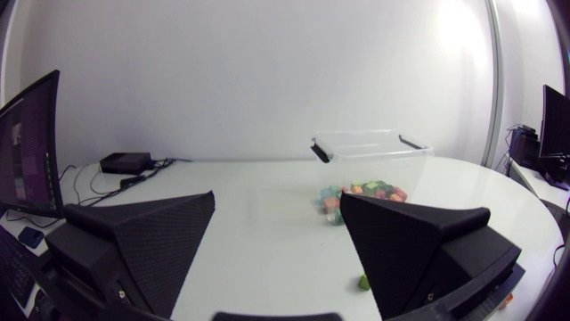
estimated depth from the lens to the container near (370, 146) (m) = 0.54
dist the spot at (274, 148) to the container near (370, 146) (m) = 0.38
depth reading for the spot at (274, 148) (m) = 0.80
